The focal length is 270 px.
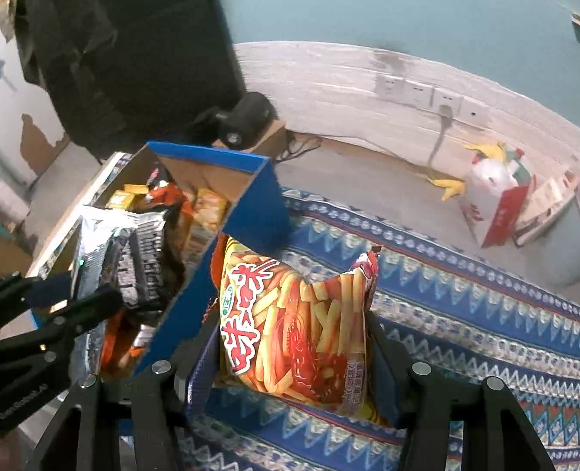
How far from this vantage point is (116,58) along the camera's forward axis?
453mm

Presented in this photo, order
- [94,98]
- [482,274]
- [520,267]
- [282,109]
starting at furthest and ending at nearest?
[282,109] > [520,267] > [94,98] > [482,274]

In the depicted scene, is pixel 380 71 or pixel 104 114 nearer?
pixel 104 114

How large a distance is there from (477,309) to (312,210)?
24.1 centimetres

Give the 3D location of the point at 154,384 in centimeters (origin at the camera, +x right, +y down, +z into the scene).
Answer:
(-4.1, 4.4, 6.3)

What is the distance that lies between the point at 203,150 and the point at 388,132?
70.2cm

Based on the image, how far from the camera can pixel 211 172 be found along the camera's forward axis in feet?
1.069

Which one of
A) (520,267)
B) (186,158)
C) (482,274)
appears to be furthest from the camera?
(520,267)

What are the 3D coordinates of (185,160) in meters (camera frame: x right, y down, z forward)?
(-0.140, -0.102, 0.331)

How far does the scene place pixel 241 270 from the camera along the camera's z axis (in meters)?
0.106

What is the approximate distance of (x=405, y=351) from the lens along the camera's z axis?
0.266ft

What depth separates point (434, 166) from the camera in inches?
31.24

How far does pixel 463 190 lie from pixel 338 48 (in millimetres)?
551

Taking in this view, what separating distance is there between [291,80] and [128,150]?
576mm

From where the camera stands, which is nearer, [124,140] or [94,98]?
[94,98]

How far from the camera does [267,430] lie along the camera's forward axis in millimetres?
214

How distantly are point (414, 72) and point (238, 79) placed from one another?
0.618 m

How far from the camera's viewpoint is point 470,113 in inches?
22.45

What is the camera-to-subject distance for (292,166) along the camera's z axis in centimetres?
94.7

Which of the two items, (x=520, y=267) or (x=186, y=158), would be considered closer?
(x=186, y=158)

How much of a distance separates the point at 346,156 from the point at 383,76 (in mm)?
345

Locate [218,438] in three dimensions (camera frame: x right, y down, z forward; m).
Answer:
(-0.074, 0.205, 0.205)

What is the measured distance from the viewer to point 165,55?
572mm
